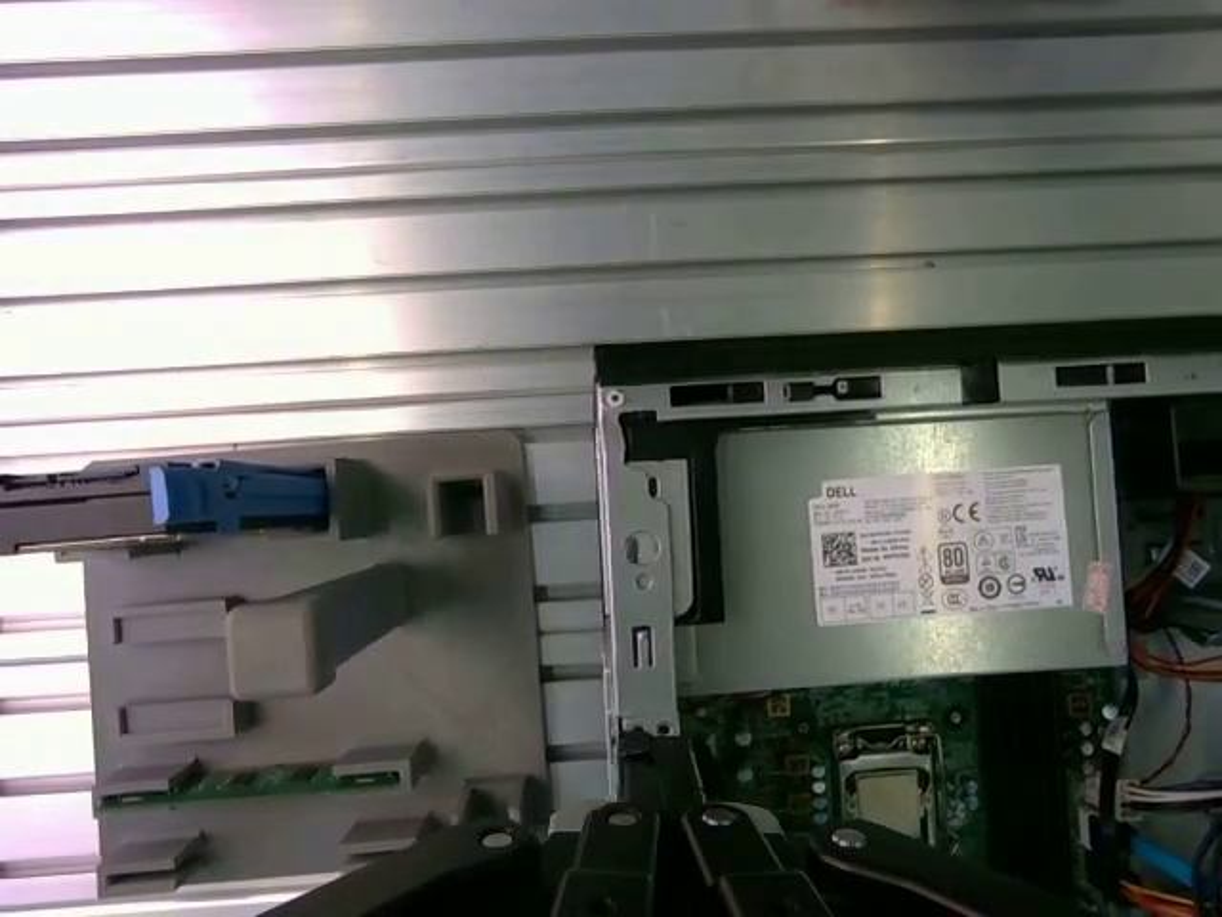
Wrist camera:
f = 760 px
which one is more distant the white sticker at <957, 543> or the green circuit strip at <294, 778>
Farther: the green circuit strip
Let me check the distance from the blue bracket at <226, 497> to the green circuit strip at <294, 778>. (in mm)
That's roughly 172 mm.
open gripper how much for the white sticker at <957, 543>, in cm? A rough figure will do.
It measures about 4 cm.
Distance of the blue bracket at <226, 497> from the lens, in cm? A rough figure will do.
It's 24 cm away.
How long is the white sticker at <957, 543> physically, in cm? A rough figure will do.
close to 8 cm
